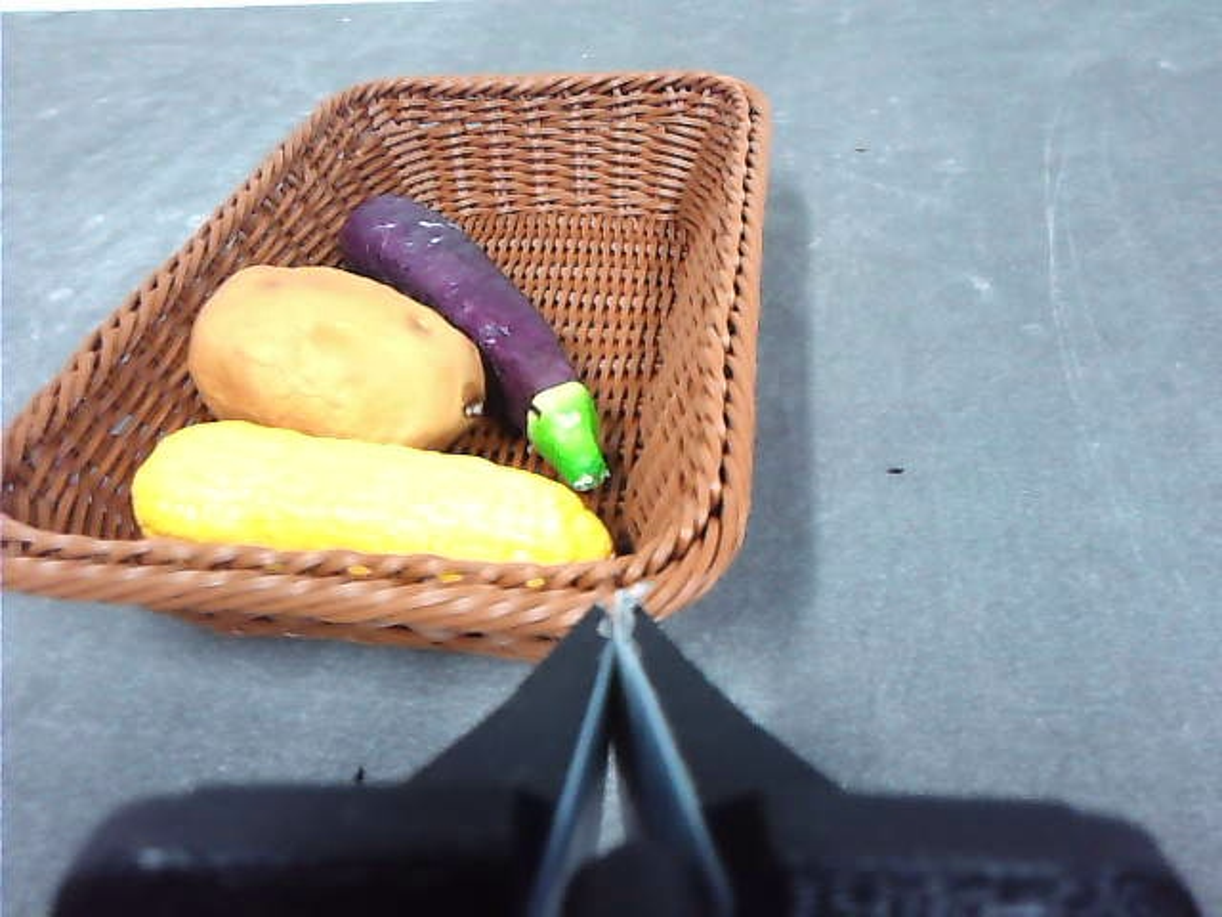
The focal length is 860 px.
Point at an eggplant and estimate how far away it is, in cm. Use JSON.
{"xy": [396, 239], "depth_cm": 30.5}
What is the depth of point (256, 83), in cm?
56.6
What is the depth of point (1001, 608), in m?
0.245
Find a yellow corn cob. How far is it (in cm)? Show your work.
Location: (231, 482)
Edges: (137, 473), (595, 517)
Apparent size = sqrt((595 - 137)^2 + (517 - 473)^2) = 460 px
Physical size: about 12.0 cm
Depth = focal length * physical size / apparent size = 860 * 12.0 / 460 = 22.4 cm
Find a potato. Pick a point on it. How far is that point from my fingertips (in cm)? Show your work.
Where the fingertips would meet: at (625, 622), depth: about 13.4 cm
Potato: at (319, 352), depth: about 23.9 cm
Ahead = object depth - fingertip depth = 23.9 - 13.4 = 10.5 cm
Right of the fingertips: about -8.5 cm
Down from the fingertips: about -5.4 cm
Straight-line distance = sqrt(ahead^2 + right^2 + down^2) = sqrt(10.5^2 + (-8.5)^2 + (-5.4)^2) = 14.5 cm
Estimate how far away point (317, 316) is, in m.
0.243
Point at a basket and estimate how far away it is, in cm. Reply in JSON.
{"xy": [608, 186], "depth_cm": 39.3}
